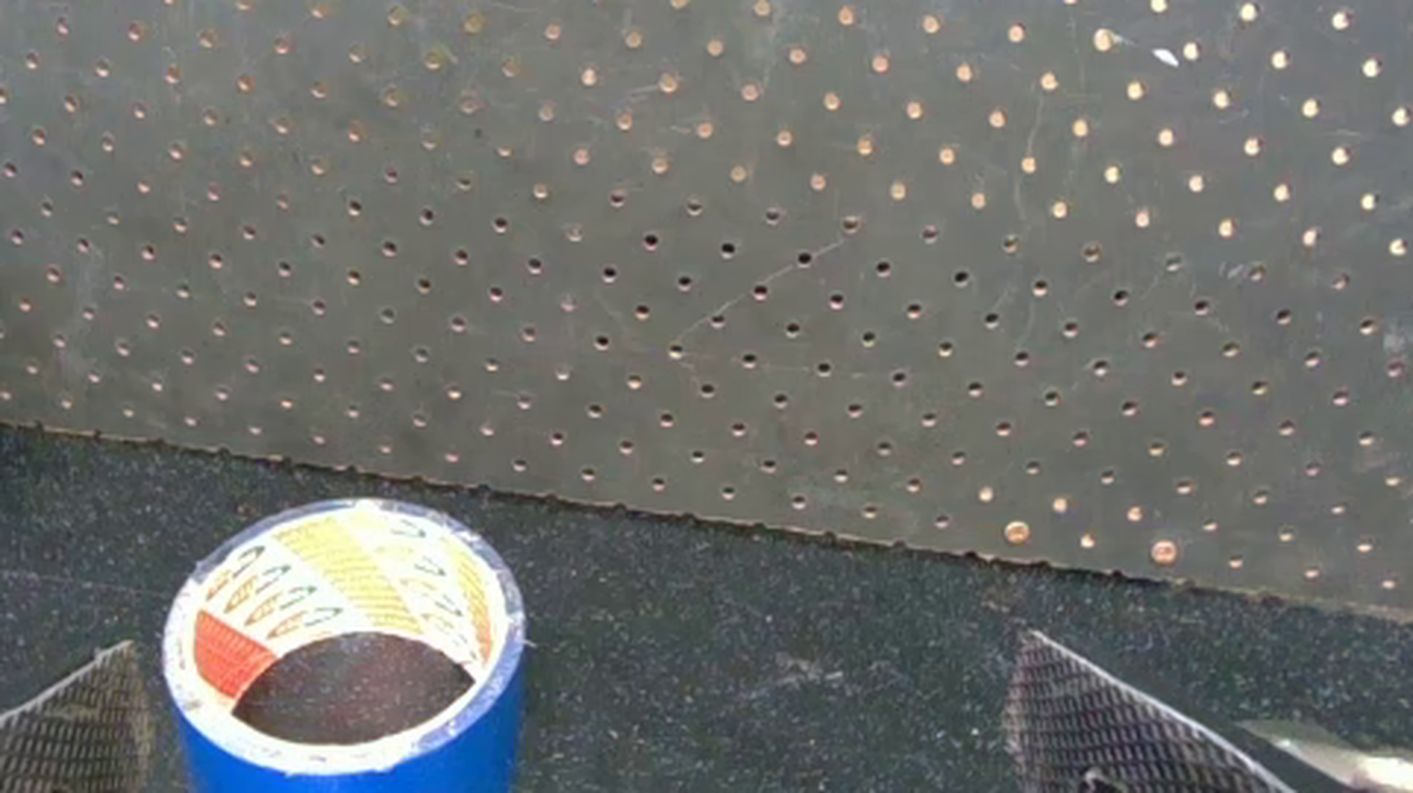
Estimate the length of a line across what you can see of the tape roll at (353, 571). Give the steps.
Actual size ≈ 8.3 cm
Opposite edges: (168, 685), (518, 685)
Size in pixels = 518 - 168 = 350 px
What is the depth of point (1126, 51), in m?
0.280
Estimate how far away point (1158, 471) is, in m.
0.327
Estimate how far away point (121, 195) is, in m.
0.345
